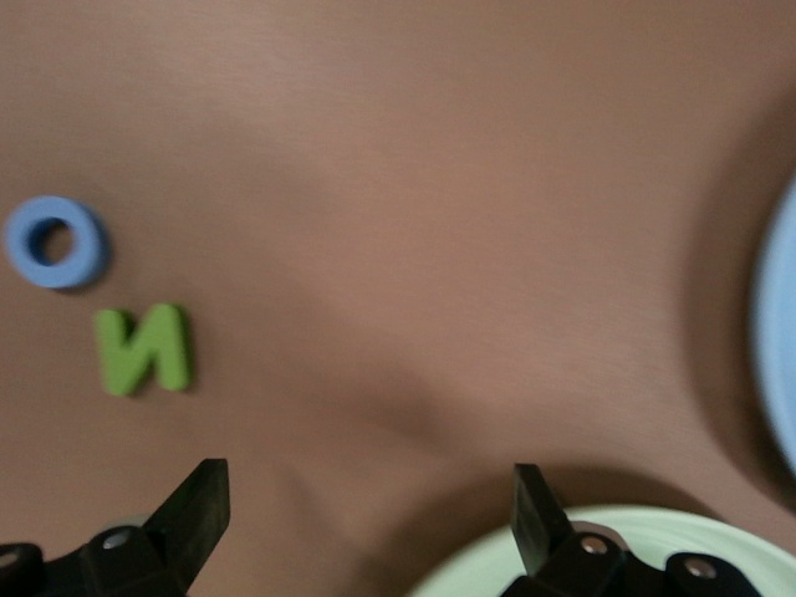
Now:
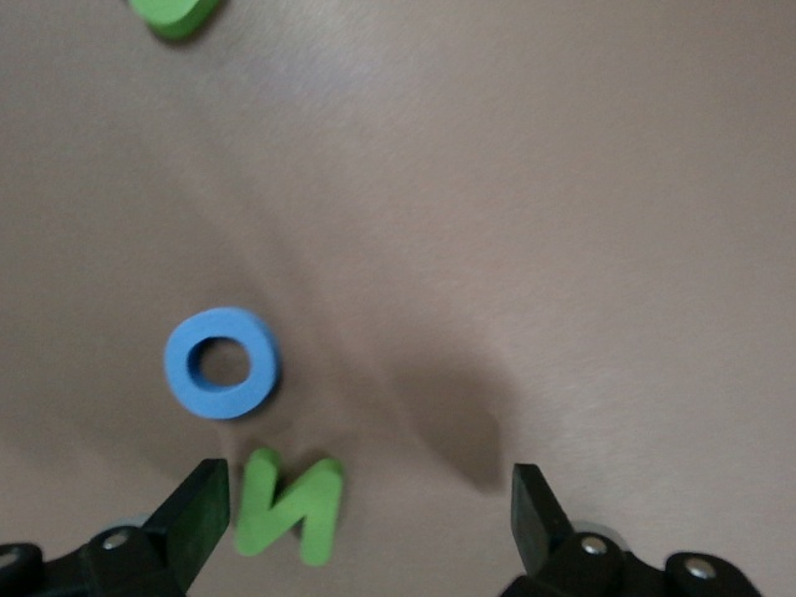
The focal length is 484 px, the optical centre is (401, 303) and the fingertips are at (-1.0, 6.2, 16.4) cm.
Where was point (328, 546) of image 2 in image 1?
[183, 369]
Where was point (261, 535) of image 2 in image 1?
[121, 374]
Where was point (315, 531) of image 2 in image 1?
[167, 359]
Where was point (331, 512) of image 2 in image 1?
[177, 339]
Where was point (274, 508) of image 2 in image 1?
[128, 349]
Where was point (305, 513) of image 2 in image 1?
[153, 346]
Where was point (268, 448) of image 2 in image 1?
[114, 308]
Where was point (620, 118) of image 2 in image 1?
out of view
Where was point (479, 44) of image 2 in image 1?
out of view
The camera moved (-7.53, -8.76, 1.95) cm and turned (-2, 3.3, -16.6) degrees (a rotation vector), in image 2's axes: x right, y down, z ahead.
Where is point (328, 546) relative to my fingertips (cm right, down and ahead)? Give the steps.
Same point in image 1: (183, 369)
Lens distortion: small
Corrected for the turn = (183, 369) rotated by (2, -3.3, 16.6) degrees = (142, 283)
Disparity in y = 283 − 546 = -263 px
Pixels from centre = 283 − 303 = -20 px
Depth = (focal length × move down − pixels from centre × move ahead) ÷ disparity = (484 × (-8.76) − (-20) × 1.95) ÷ (-263) = (-4239.84 − (-39)) ÷ (-263) = -4200.84 ÷ (-263) = 16.0 cm
Right of the camera = (x − centre x) × depth ÷ focal length = (328 − 401) × 16.0 ÷ 484 = -2.4 cm
Down from the camera = (y − centre y) × depth ÷ focal length = (546 − 303) × 16.0 ÷ 484 = 8.0 cm
Offset = (right, down, depth) − fingertips = (-2.4, 8.0, 16.0) − (-1.0, 6.2, 16.4) = (-1.4, 1.8, -0.4) cm
Between the fingers? no
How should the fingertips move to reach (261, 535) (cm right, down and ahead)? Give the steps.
Same point in image 1: (121, 374)
Lens distortion: small
Corrected for the turn = (121, 374) rotated by (2, -3.3, 16.6) degrees = (77, 270)
Disparity in y = 270 − 535 = -265 px
Pixels from centre = 270 − 303 = -33 px
Depth = (focal length × move down − pixels from centre × move ahead) ÷ disparity = (484 × (-8.76) − (-33) × 1.95) ÷ (-265) = (-4239.84 − (-64.35)) ÷ (-265) = -4175.49 ÷ (-265) = 15.8 cm
Right of the camera = (x − centre x) × depth ÷ focal length = (261 − 401) × 15.8 ÷ 484 = -4.6 cm
Down from the camera = (y − centre y) × depth ÷ focal length = (535 − 303) × 15.8 ÷ 484 = 7.6 cm
Offset = (right, down, depth) − fingertips = (-4.6, 7.6, 15.8) − (-1.0, 6.2, 16.4) = (-3.6, 1.4, -0.6) cm
Between the fingers? maybe
